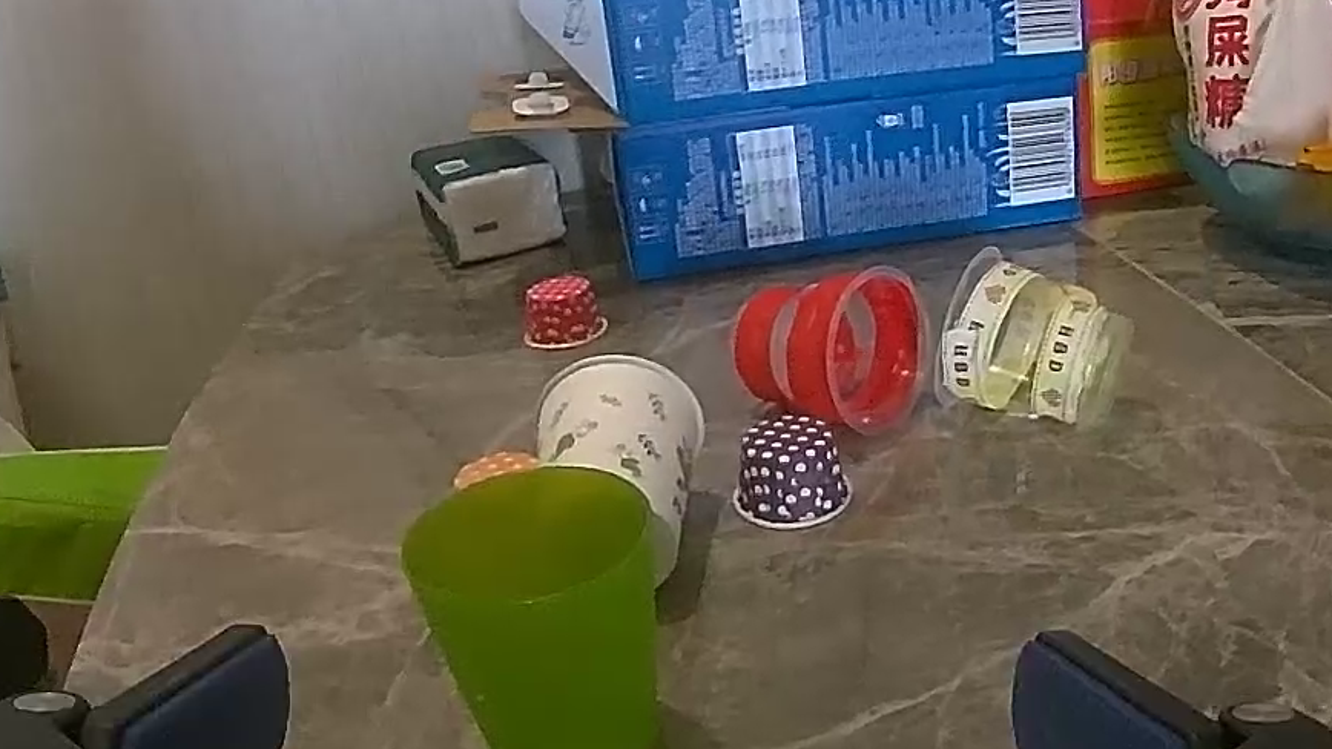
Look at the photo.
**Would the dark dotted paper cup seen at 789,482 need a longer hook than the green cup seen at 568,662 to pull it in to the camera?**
Yes.

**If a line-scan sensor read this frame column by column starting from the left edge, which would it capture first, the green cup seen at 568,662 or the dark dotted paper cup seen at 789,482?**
The green cup.

